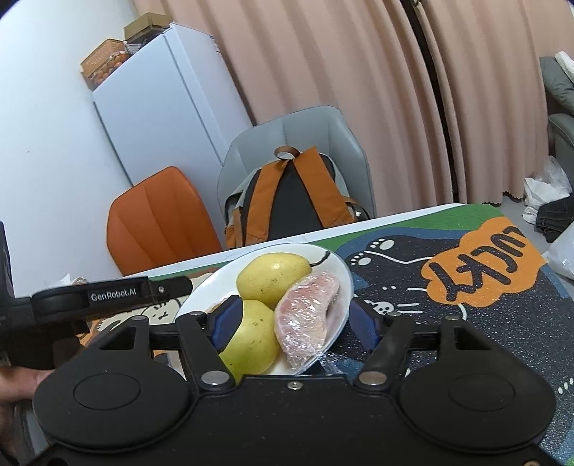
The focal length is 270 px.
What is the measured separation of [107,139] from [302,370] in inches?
52.33

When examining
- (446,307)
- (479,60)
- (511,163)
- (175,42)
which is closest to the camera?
(446,307)

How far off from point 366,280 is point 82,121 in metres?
1.301

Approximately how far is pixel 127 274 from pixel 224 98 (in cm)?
87.2

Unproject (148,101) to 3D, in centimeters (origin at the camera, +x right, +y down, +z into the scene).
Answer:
(-60.0, -55.3, 87.6)

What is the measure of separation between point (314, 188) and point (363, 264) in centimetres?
34.6

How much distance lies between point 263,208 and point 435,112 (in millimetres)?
1070

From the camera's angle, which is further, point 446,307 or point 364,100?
point 364,100

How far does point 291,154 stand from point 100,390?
0.679 meters

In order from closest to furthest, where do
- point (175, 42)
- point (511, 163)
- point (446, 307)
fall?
point (446, 307), point (175, 42), point (511, 163)

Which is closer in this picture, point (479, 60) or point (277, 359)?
point (277, 359)

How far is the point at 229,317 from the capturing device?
113 millimetres

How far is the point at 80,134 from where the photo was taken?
830 millimetres

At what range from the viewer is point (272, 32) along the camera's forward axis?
1.060m

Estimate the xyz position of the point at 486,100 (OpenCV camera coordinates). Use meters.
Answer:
(1.026, -0.727, 1.020)

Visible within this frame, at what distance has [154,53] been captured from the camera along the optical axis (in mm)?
763

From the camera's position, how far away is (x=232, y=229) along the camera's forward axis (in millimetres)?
720

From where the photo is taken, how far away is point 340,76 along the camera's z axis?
3.741ft

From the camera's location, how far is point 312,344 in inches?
7.43

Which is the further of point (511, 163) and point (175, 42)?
point (511, 163)

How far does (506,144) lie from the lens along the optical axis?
1126 millimetres

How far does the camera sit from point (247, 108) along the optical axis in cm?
130.9

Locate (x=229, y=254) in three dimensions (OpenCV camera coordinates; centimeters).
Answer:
(-11.6, 3.2, 46.1)
